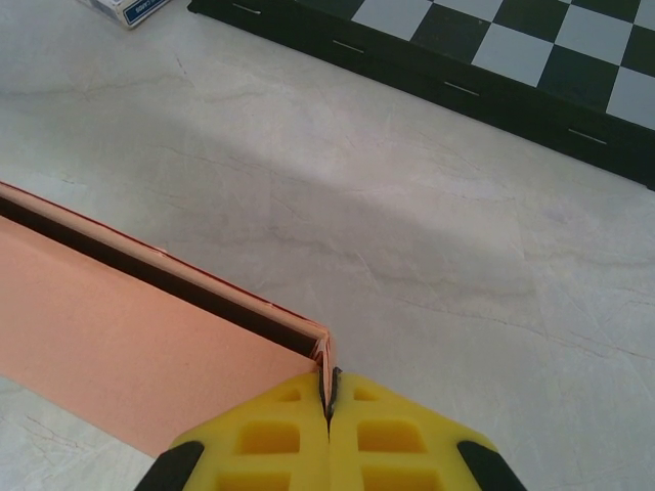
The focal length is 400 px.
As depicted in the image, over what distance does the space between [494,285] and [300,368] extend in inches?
6.35

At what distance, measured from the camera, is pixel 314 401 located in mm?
76

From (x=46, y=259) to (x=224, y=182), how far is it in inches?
5.61

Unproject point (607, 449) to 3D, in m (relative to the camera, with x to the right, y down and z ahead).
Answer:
(0.139, 0.099, 0.194)

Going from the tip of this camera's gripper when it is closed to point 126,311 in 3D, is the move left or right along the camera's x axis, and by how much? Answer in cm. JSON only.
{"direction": "left", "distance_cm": 5.6}

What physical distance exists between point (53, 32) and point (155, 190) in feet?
0.56

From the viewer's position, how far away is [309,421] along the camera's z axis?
6.8cm

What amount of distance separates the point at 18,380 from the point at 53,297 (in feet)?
0.08

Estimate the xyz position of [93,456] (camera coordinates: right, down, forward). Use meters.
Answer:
(-0.110, 0.101, 0.191)

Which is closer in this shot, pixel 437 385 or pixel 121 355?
pixel 121 355

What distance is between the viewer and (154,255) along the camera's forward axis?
4.54 inches

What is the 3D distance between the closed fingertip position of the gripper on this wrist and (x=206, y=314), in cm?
4.0

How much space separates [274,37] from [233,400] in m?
0.27

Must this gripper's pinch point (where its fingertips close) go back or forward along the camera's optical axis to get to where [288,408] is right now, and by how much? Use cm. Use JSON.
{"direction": "back", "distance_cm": 2.0}

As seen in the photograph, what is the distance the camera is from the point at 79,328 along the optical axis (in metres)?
0.11

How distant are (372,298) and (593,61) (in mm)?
194

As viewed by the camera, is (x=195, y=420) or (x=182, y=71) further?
(x=182, y=71)

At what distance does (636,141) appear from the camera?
228 millimetres

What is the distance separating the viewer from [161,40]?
0.30 m

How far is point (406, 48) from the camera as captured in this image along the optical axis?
248 millimetres

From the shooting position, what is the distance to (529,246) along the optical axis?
9.27 inches

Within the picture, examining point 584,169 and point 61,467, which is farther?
point 584,169

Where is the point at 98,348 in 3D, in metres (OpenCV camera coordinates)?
(-0.061, 0.028, 0.109)

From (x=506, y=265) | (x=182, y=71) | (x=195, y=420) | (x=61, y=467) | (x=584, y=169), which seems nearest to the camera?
(x=195, y=420)

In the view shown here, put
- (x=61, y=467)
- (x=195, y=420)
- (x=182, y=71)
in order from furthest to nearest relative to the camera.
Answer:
(x=182, y=71) > (x=61, y=467) > (x=195, y=420)

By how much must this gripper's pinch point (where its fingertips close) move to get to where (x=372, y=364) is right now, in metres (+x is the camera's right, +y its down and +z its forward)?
(0.024, 0.026, 0.116)

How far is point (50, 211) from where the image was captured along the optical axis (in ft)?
0.41
